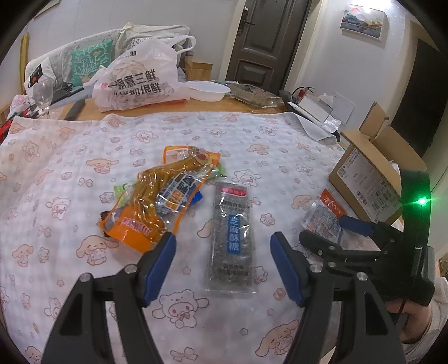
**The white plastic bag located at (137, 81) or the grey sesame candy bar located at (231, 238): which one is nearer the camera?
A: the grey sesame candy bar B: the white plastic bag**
A

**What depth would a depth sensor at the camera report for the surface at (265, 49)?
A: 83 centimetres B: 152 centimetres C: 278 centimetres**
B

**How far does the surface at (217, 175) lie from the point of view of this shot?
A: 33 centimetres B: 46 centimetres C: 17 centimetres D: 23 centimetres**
D

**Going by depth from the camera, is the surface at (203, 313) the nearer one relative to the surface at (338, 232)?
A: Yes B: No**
A

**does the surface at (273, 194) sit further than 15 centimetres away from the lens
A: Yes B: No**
A

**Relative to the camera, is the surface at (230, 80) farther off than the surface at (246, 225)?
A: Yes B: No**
A

